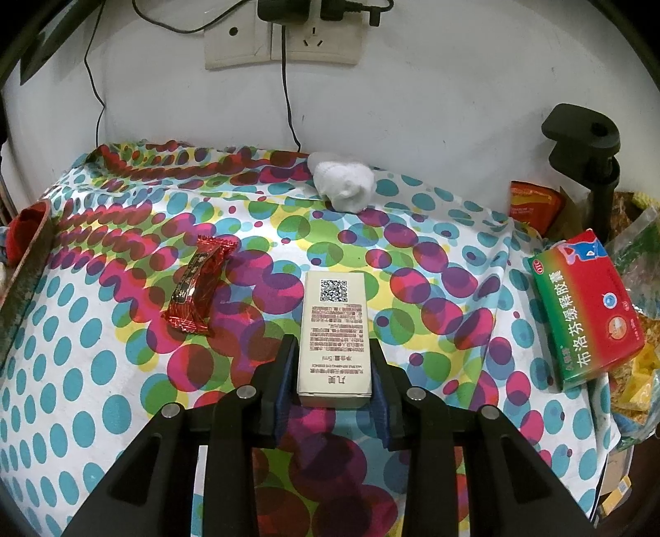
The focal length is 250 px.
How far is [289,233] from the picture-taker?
185mm

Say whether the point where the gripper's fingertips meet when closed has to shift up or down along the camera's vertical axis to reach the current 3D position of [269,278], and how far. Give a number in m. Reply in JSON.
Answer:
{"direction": "up", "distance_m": 0.037}

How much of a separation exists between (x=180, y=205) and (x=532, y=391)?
316 mm

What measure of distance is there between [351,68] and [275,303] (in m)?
0.220

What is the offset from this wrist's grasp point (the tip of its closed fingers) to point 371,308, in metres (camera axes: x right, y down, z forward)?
(0.024, -0.020, 0.020)

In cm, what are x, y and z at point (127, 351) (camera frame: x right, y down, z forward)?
(-12.5, 4.4, 11.5)

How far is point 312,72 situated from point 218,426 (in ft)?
0.906

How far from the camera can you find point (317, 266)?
16.7 cm

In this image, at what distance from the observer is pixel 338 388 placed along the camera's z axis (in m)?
0.090

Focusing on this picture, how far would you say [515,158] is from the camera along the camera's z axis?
192 millimetres

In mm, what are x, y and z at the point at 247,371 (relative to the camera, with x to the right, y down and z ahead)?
(-42, 47, 120)

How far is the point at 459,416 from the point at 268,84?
0.997ft

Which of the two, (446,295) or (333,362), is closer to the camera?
(333,362)

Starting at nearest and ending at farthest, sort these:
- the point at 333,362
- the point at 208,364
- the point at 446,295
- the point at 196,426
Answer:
1. the point at 196,426
2. the point at 333,362
3. the point at 208,364
4. the point at 446,295

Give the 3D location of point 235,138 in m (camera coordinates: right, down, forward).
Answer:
(-0.115, -0.173, 0.260)

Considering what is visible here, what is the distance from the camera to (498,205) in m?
0.238

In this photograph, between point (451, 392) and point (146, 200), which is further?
point (146, 200)

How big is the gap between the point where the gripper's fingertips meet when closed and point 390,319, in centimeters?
4.0

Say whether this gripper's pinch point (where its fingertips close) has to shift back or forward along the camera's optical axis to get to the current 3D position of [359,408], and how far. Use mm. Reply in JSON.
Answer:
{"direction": "back", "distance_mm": 18}

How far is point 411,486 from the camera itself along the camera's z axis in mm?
44

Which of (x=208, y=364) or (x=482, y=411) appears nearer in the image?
(x=482, y=411)

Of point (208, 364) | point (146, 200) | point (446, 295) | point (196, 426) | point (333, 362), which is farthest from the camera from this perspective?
point (146, 200)

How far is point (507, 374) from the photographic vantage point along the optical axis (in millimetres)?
122

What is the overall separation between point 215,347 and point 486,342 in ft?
0.480

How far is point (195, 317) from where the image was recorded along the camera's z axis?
0.123 m

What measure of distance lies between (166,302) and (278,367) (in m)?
0.102

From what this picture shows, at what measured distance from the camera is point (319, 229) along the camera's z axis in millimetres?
188
